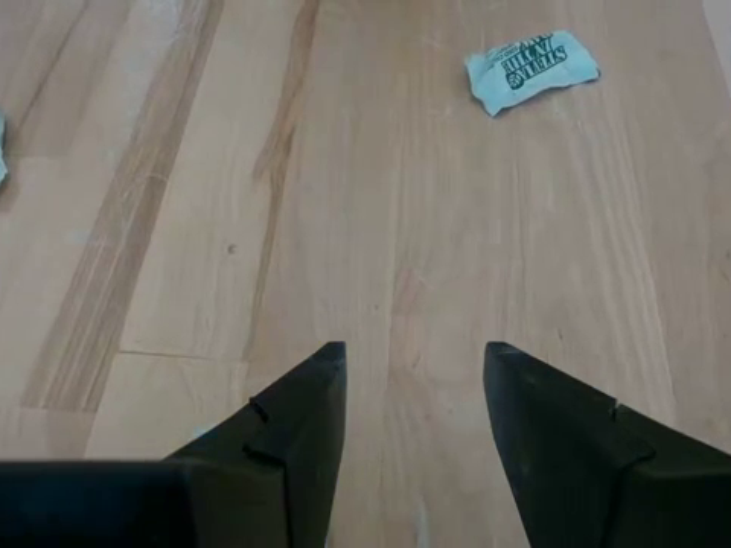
**Question:** distance from camera to the spot at [418, 34]?
**Answer:** Somewhere near 23.2 centimetres.

**Question:** Checking: how far is the spot at [529, 293] from my camera right now?
**Answer:** The spot at [529, 293] sits about 17.3 centimetres away.

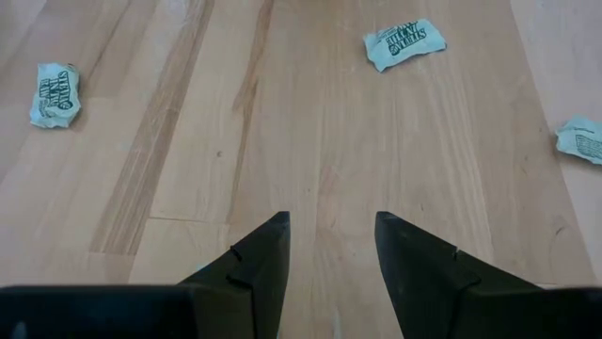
**Question:** distance from camera to the spot at [126, 47]?
**Answer:** Somewhere near 22.4 centimetres.

**Question:** Checking: how far is the spot at [571, 250] from my camera right now?
**Answer:** The spot at [571, 250] sits about 15.5 centimetres away.

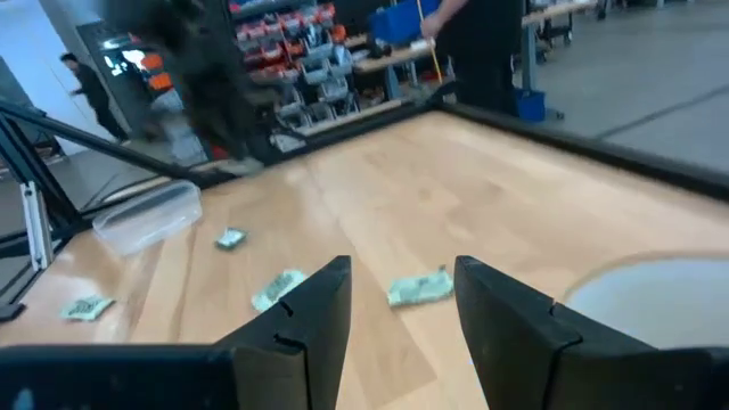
**Question:** distance from camera to the spot at [605, 30]?
**Answer:** Somewhere near 457.6 centimetres.

**Question:** Checking: how far is the spot at [615, 219] from my camera right now?
**Answer:** The spot at [615, 219] sits about 33.6 centimetres away.

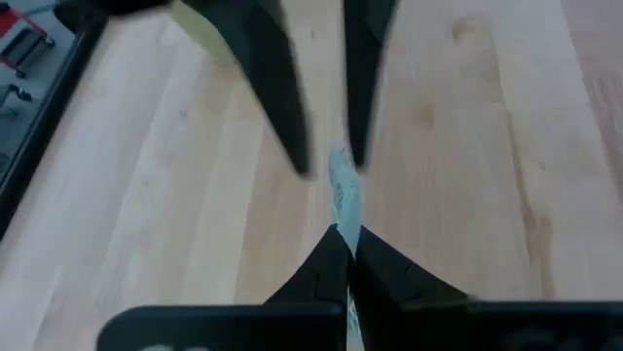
**Question:** distance from camera to the spot at [15, 257]?
**Answer:** Somewhere near 32.0 centimetres.

**Question:** Checking: how far is the spot at [125, 33] from my camera right now?
**Answer:** The spot at [125, 33] sits about 43.5 centimetres away.

